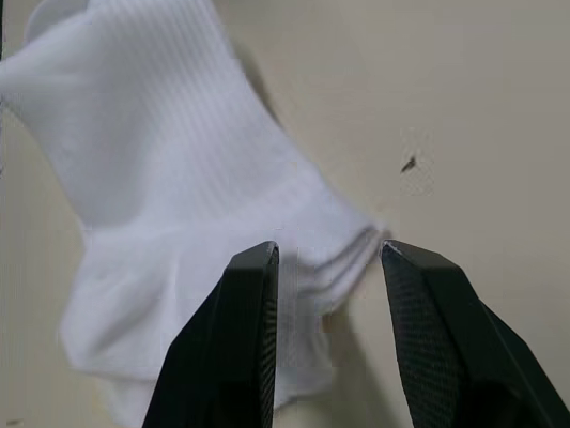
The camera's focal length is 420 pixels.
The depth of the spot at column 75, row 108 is 0.146 m.
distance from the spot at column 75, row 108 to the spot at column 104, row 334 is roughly 0.078 m
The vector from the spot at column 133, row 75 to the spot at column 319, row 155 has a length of 0.072 m.
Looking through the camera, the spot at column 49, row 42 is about 0.143 m away.
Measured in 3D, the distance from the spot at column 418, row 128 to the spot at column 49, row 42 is 0.132 m.
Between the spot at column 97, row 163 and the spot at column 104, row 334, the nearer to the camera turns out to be the spot at column 104, row 334.
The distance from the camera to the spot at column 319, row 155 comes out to 0.153 m.
